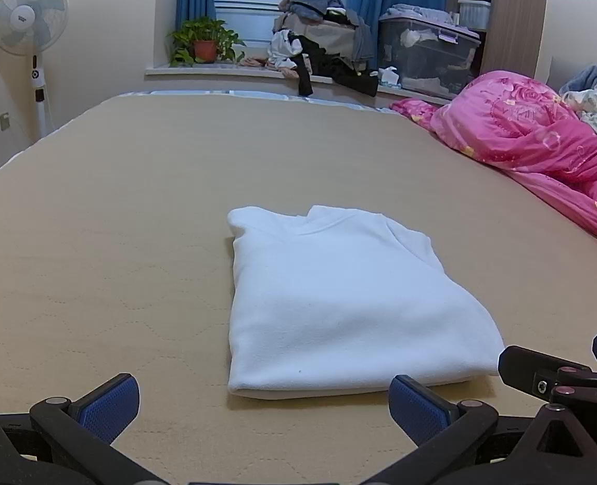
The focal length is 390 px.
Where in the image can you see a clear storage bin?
[429,50]

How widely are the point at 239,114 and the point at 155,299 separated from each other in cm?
85.6

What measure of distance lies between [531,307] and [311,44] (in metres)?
1.91

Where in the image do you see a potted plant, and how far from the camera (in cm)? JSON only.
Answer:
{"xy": [203, 40], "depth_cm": 203.4}

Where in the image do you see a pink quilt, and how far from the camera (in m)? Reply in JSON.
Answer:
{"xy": [554, 145], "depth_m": 0.892}

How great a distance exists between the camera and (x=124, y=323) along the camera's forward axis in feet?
1.06

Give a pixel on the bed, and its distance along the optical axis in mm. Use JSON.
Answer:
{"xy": [69, 250], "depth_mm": 416}

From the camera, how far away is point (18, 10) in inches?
47.62

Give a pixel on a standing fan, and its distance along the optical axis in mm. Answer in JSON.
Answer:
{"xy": [26, 20], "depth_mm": 1265}

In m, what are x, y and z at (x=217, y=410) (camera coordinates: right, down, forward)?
(-0.059, 0.123, 0.261)

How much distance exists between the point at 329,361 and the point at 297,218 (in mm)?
235

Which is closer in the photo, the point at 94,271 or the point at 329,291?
the point at 329,291

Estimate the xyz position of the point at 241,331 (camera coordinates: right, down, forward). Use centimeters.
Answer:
(-4.4, 6.9, 29.2)

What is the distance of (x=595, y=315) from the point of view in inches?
17.82

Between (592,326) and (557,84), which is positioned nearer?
(592,326)

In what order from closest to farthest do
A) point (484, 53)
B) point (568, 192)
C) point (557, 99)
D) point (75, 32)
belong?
point (568, 192), point (557, 99), point (75, 32), point (484, 53)

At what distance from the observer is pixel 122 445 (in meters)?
0.22

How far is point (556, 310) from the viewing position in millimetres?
445

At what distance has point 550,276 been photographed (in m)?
0.53

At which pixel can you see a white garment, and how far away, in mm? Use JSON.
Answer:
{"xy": [344, 302], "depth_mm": 320}

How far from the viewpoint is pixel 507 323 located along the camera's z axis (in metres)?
0.41

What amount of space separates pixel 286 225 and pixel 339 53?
190.5 centimetres

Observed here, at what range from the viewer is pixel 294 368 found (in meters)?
0.28
